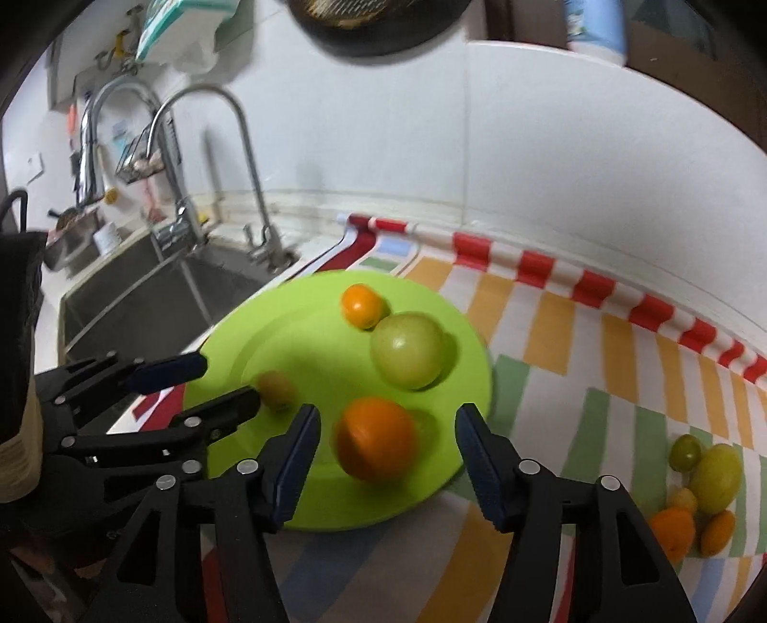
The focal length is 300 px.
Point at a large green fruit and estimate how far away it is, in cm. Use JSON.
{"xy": [406, 342], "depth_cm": 17.3}
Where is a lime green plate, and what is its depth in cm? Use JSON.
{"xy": [291, 329], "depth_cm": 24.3}
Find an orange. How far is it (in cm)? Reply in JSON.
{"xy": [374, 435], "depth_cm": 12.3}
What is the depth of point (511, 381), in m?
0.199
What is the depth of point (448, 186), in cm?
28.6
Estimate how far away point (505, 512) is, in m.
0.062
